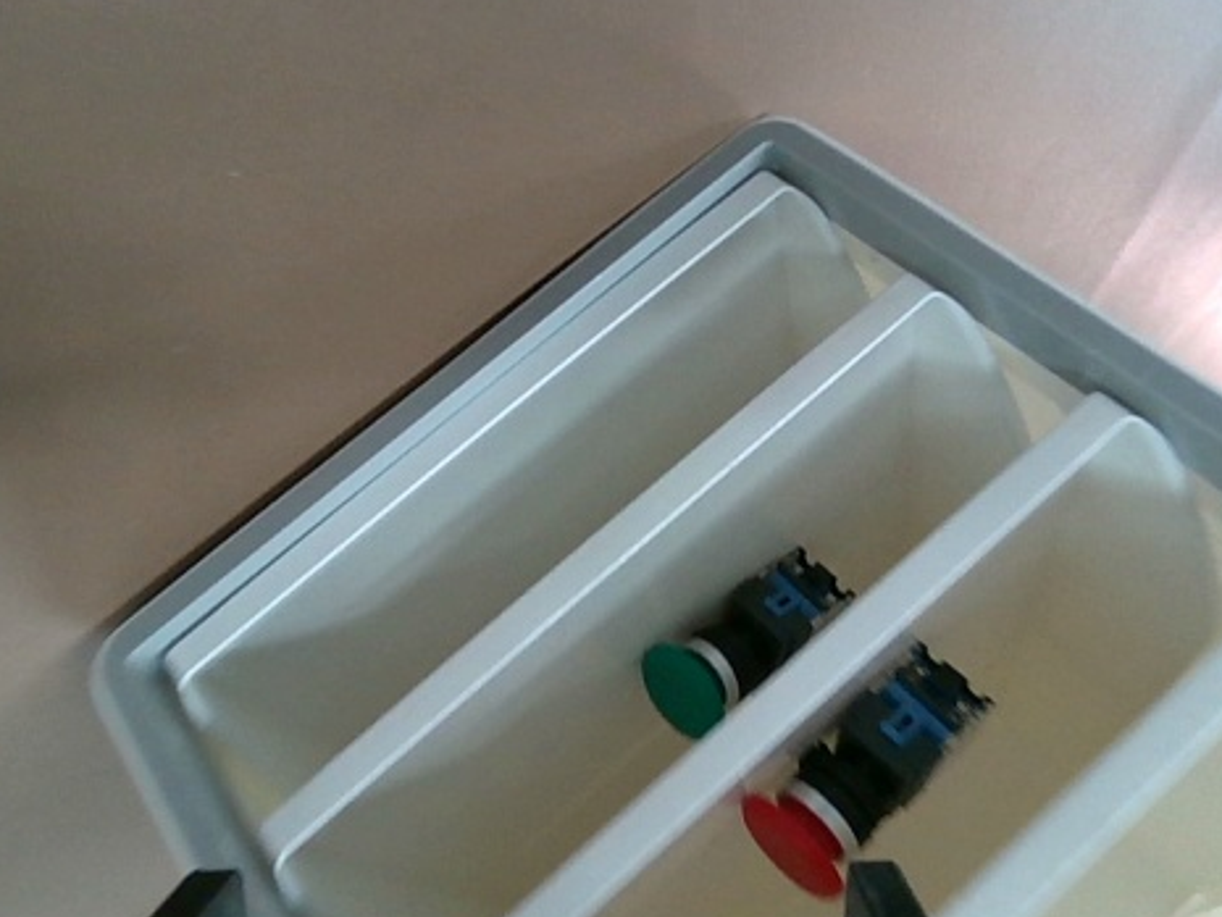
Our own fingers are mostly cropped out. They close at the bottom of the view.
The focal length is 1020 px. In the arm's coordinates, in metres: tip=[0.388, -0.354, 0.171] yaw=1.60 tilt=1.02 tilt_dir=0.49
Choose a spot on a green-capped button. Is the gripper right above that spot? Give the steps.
Green-capped button: pixel (687, 684)
Spot straight below the gripper: (141, 286)
Offset right in the image: about 0.090 m
Offset up in the image: about -0.148 m
Image right, in the arm's axes = (cos(yaw), sin(yaw)) = (cos(1.60), sin(1.60)) = (-0.029, 1.000)
Image up, in the arm's axes = (-sin(yaw), cos(yaw)) = (-1.000, -0.029)
Move = offset right * image right + offset up * image up = 0.090 * (-0.029, 1.000) + (-0.148) * (-1.000, -0.029) = (0.145, 0.094) m
Goal = tip + move = (0.388, -0.354) + (0.145, 0.094) = (0.533, -0.260) m
Distance to move = sqrt(0.145^2 + 0.094^2) = 0.173 m
Lined up (within 0.02 m)? 0.173 >= 0.02, so no
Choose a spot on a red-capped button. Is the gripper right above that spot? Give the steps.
Red-capped button: pixel (800, 839)
Spot straight below the gripper: (141, 286)
Offset right in the image: about 0.080 m
Offset up in the image: about -0.135 m
Image right, in the arm's axes = (cos(yaw), sin(yaw)) = (cos(1.60), sin(1.60)) = (-0.029, 1.000)
Image up, in the arm's axes = (-sin(yaw), cos(yaw)) = (-1.000, -0.029)
Move = offset right * image right + offset up * image up = 0.080 * (-0.029, 1.000) + (-0.135) * (-1.000, -0.029) = (0.133, 0.084) m
Goal = tip + move = (0.388, -0.354) + (0.133, 0.084) = (0.521, -0.270) m
Distance to move = sqrt(0.133^2 + 0.084^2) = 0.157 m
Lined up (within 0.02 m)? 0.157 >= 0.02, so no
